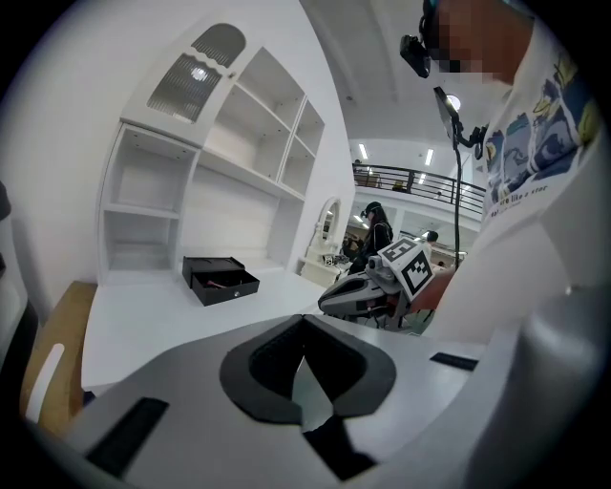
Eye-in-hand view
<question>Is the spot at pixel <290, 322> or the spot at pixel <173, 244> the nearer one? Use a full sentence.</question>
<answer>Of the spot at pixel <290, 322> and the spot at pixel <173, 244>, the shallower in depth is the spot at pixel <290, 322>.</answer>
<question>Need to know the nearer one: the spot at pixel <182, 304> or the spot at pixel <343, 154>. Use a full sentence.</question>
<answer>The nearer to the camera, of the spot at pixel <182, 304> and the spot at pixel <343, 154>, is the spot at pixel <182, 304>.</answer>
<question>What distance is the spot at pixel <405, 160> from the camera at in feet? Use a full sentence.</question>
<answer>The depth at the spot at pixel <405, 160> is 12.4 feet.</answer>
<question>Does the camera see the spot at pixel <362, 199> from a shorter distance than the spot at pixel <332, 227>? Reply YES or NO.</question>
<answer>NO</answer>
